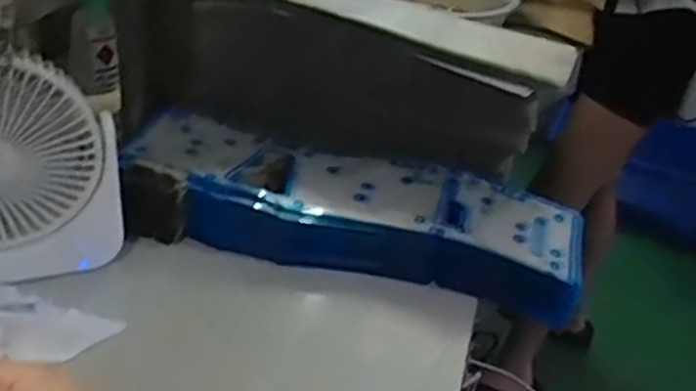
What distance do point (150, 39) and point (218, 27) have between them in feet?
0.24

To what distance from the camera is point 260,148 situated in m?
0.74

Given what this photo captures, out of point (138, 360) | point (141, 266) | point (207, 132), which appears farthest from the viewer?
point (207, 132)

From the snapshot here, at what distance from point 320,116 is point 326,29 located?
105 millimetres

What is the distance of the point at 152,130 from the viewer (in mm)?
758

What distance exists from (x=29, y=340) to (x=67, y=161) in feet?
0.47

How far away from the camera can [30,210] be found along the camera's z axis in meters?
0.60

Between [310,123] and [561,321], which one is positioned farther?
[310,123]

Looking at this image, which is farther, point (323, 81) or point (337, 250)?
point (323, 81)

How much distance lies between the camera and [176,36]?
0.78 metres

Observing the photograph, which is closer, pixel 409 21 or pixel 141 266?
pixel 141 266

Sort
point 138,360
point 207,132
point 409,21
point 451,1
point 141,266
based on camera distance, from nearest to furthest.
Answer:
point 138,360
point 141,266
point 207,132
point 409,21
point 451,1

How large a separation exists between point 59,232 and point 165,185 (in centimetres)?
10.7

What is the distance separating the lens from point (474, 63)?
0.70 metres

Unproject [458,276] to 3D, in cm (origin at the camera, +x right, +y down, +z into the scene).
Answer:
(10.4, 7.6, 68.1)

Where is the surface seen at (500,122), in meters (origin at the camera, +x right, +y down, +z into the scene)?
(0.152, -0.073, 0.722)

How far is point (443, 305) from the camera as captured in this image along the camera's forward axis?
677 millimetres

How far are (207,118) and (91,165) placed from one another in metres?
0.21

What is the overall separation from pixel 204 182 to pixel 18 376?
338 millimetres

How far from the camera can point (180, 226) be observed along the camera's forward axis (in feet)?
2.27

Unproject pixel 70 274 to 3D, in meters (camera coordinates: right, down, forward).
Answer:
(-0.243, 0.069, 0.637)

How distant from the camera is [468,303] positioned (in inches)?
26.86

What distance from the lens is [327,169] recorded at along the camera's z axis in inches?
29.26
